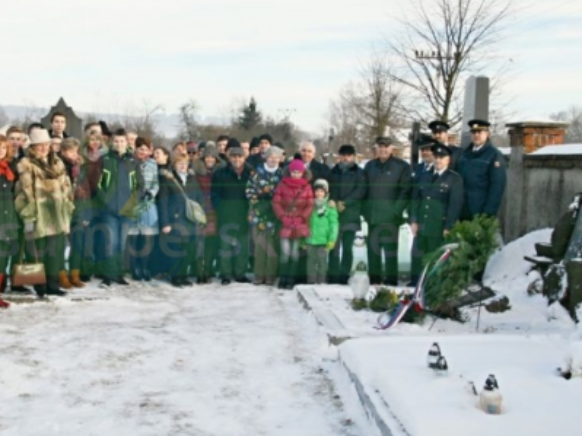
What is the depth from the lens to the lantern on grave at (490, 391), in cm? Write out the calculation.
Opposite edges: (490, 373), (490, 414)
True span parallel to the image plane ≈ 21.7 cm
Span in the image = 414 − 373 = 41 px
Focal length ≈ 750 px
Depth = focal length × true span ÷ span in the image = 750 × 21.7 ÷ 41 = 397.0 cm
